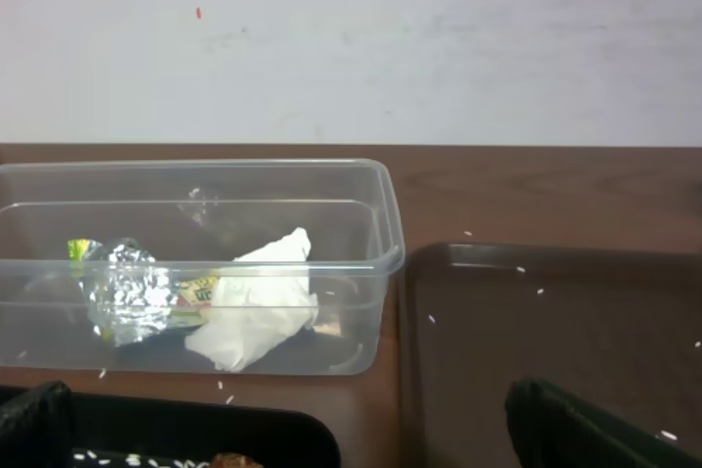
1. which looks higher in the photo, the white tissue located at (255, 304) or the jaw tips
The white tissue located at (255, 304).
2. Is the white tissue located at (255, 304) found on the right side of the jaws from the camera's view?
Nope.
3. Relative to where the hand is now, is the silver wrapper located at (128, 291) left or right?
Left.
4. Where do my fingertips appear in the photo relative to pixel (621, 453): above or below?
Above.
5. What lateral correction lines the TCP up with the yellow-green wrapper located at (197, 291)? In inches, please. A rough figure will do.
Left 2 in.
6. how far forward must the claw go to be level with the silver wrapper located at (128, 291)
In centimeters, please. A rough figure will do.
~15 cm.
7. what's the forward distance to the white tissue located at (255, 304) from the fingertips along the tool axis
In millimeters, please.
~148 mm.
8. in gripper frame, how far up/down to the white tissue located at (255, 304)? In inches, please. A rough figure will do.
Down 3 in.
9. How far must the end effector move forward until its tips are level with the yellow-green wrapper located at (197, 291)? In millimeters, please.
~147 mm.
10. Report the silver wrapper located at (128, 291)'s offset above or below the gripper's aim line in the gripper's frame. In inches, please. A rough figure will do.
Down 3 in.
